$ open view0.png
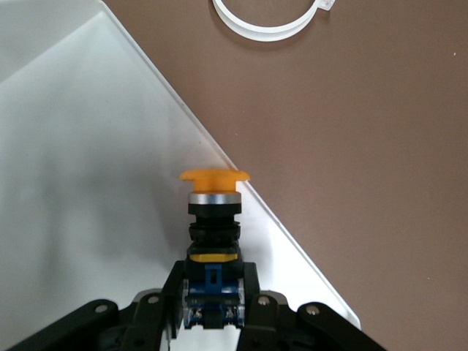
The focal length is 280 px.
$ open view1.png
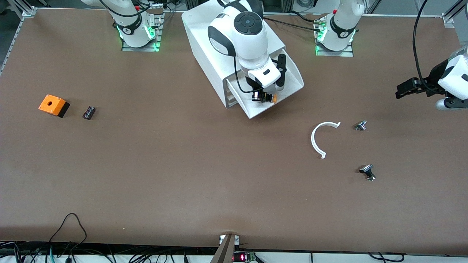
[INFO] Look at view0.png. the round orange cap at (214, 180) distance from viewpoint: 0.144 meters
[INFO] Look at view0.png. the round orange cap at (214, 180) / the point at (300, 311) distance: 0.071 meters
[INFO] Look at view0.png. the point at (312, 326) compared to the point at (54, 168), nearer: the point at (312, 326)
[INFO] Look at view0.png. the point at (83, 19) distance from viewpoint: 0.184 meters
